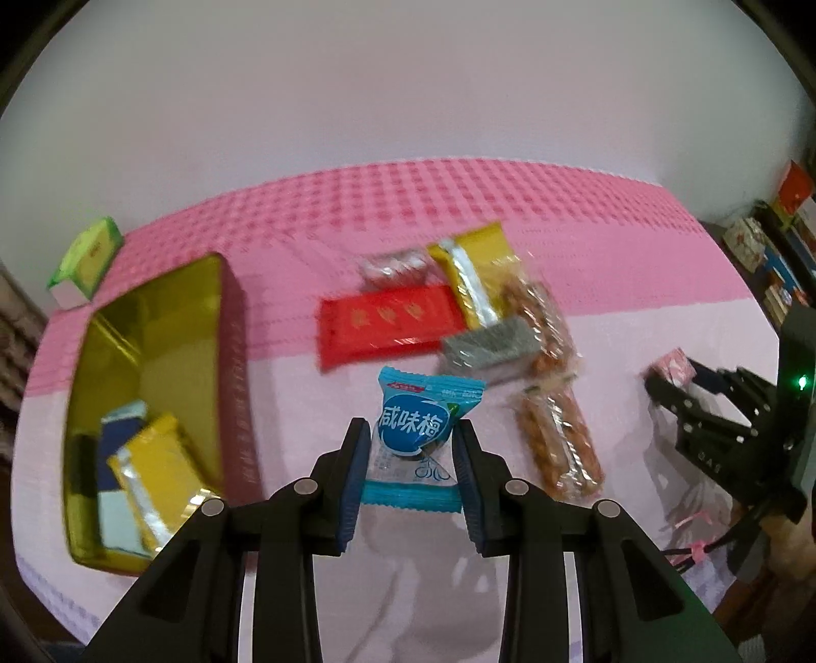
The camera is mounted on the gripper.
If the true camera distance of the red packet at (x=403, y=321) were mistakenly recorded as the distance of the blue candy packet at (x=409, y=463), would the recorded value for the blue candy packet at (x=409, y=463) be too high or too low?

too high

If the blue candy packet at (x=409, y=463) were moved to exactly where the red packet at (x=403, y=321) is, would it look bigger in the photo?

no

